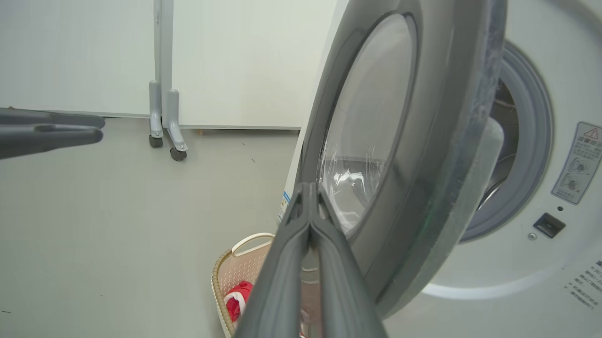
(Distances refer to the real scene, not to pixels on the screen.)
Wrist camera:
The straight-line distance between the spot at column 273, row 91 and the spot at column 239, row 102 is 17.8 cm.
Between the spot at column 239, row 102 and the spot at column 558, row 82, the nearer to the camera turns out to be the spot at column 558, row 82.
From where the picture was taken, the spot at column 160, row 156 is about 101.4 cm away.
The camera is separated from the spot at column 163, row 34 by 80.3 cm.
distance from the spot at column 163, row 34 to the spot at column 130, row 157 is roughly 49.7 cm
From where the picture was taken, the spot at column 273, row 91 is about 113.3 cm away.
